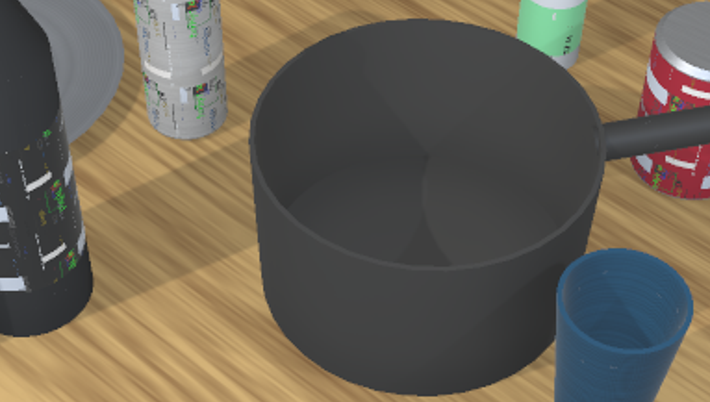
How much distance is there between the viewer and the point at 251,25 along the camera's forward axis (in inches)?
42.53

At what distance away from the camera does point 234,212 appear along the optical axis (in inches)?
37.66

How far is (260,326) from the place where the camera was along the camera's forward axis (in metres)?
0.894

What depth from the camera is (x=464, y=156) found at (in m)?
0.980

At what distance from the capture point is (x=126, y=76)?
3.416 ft

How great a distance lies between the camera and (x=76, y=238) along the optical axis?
86.4 cm

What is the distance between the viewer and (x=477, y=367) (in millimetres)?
847
